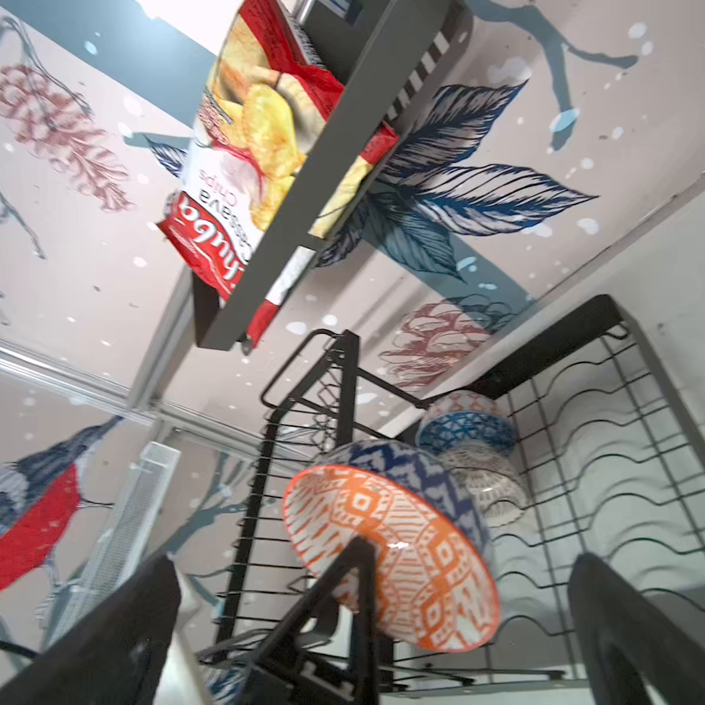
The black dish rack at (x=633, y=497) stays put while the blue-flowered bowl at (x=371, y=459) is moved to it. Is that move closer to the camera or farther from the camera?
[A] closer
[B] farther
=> [B] farther
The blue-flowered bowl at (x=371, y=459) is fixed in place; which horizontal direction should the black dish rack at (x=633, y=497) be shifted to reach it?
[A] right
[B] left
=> [B] left
